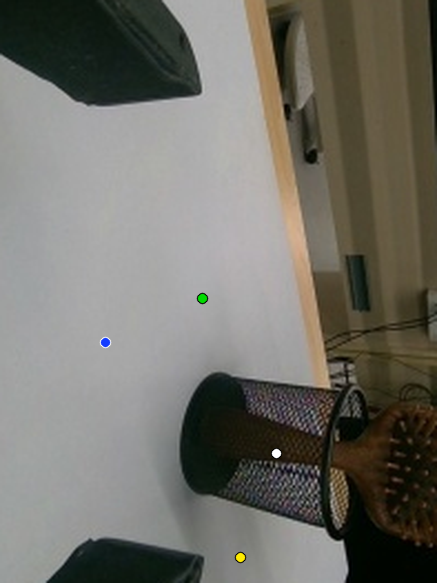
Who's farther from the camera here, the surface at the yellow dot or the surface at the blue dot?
surface at the yellow dot

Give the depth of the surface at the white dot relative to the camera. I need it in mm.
282

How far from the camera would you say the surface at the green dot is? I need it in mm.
331

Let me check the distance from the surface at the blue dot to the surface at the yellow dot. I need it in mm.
245

